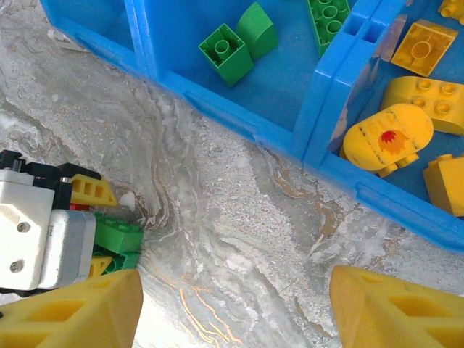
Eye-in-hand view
Straight-line range from the fingertips to the yellow lego at (x=428, y=40): 24.5 cm.
